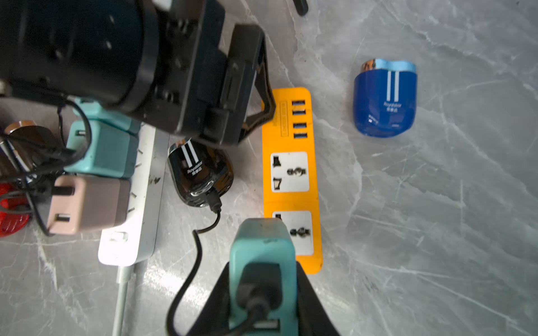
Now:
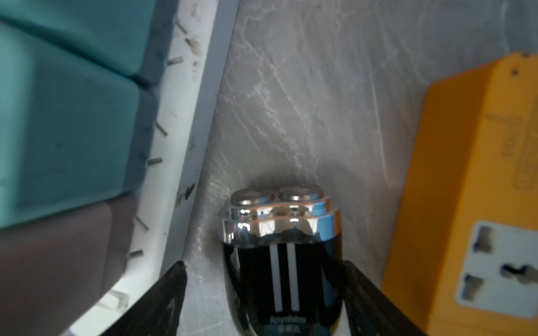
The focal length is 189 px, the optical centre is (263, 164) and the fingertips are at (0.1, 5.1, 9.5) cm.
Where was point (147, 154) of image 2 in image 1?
[135, 163]
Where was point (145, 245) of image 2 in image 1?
[135, 204]
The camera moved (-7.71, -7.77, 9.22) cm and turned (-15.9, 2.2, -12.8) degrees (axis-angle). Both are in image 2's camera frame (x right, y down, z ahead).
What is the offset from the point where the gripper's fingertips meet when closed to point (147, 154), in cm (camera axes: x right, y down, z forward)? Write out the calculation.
Same point in image 1: (135, 163)
Lens distortion: small
With the camera's turn undone = (135, 163) rotated by (15.9, -2.2, 12.8) degrees = (125, 76)
Parallax in y = 76 - 154 = -78 px
Pixels from centre = 76 - 164 = -88 px
Depth = (focal length * move down - pixels from centre * move ahead) / parallax = (189 * (-7.77) - (-88) * 9.22) / (-78) = (-1468.53 - (-811.36)) / (-78) = -657.17 / (-78) = 8.4 cm
Right of the camera = (x - centre x) * depth / focal length = (147 - 263) * 8.4 / 189 = -5.2 cm
Down from the camera = (y - centre y) * depth / focal length = (154 - 164) * 8.4 / 189 = -0.4 cm
Offset = (right, down, depth) - fingertips = (-5.2, -0.4, 8.4) - (0.1, 5.1, 9.5) = (-5.3, -5.5, -1.1) cm
Would closing now pinch that exact spot? no
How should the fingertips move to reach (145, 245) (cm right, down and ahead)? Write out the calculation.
Same point in image 1: (135, 204)
Lens distortion: small
With the camera's turn undone = (135, 204) rotated by (15.9, -2.2, 12.8) degrees = (124, 121)
Parallax in y = 121 - 245 = -124 px
Pixels from centre = 121 - 164 = -43 px
Depth = (focal length * move down - pixels from centre * move ahead) / parallax = (189 * (-7.77) - (-43) * 9.22) / (-124) = (-1468.53 - (-396.46)) / (-124) = -1072.07 / (-124) = 8.6 cm
Right of the camera: about -5.4 cm
Down from the camera: about 3.5 cm
Offset = (right, down, depth) - fingertips = (-5.4, 3.5, 8.6) - (0.1, 5.1, 9.5) = (-5.5, -1.6, -0.9) cm
Would closing now pinch that exact spot? no
